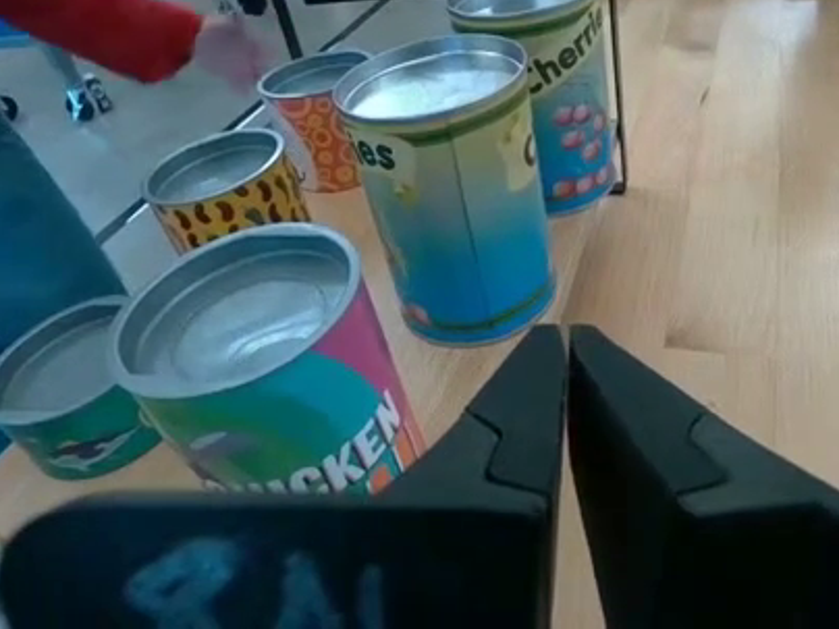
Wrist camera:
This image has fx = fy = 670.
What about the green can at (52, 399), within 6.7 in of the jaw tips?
No.
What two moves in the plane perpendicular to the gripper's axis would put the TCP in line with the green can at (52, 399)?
Left by 6.8 in; down by 3.2 in.
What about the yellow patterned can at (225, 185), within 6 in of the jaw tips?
No.
